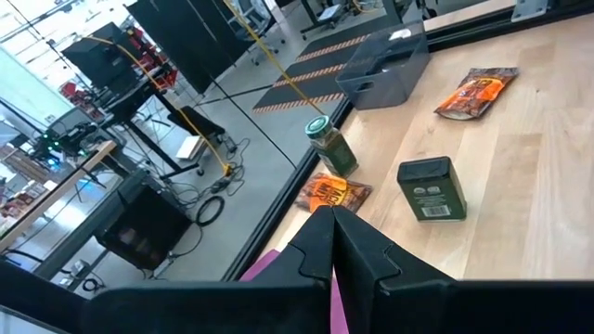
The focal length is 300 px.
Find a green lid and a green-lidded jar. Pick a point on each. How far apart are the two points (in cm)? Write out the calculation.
Green lid: at (318, 126), depth ≈ 47.8 cm
Green-lidded jar: at (329, 143), depth ≈ 48.5 cm
Gap across the image ≈ 3.1 cm
Depth gap = 48.5 − 47.8 = 0.7 cm
Straight-line distance = √(gap across the image² + depth gap²) = √(3.1² + 0.7²) = 3.2 cm
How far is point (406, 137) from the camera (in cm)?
51.7
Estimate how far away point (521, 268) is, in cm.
29.3
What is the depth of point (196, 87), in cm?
521.8
